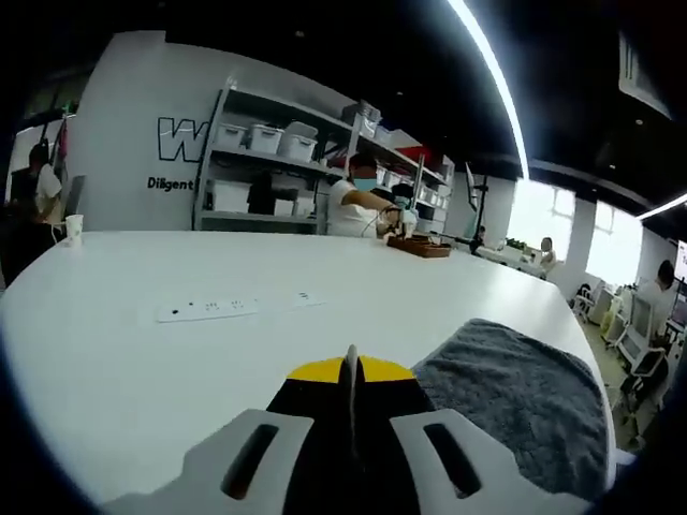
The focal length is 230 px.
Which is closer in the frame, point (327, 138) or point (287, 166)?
point (287, 166)

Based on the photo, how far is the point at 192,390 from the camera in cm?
14.6

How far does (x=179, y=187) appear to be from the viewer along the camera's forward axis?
1806 mm

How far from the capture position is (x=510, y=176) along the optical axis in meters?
4.419

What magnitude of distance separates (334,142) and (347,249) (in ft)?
8.299

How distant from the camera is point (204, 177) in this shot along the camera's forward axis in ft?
4.856

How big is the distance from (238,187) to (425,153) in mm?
4061

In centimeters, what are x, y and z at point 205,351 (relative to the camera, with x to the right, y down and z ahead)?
(-15.8, 10.5, 20.2)

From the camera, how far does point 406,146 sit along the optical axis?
4052 mm

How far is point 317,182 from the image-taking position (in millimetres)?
2930

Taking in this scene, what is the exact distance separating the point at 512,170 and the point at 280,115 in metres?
5.396

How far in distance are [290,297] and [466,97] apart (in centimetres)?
347.1

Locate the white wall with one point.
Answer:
(140, 118)

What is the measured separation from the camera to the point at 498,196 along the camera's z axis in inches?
190.17

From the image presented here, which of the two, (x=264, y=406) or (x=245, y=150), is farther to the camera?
(x=245, y=150)

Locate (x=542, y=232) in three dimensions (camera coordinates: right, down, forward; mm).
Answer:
(4782, -617, 4014)

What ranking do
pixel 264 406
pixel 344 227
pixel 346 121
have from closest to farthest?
pixel 264 406
pixel 344 227
pixel 346 121

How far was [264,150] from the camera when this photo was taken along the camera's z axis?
1.768 meters
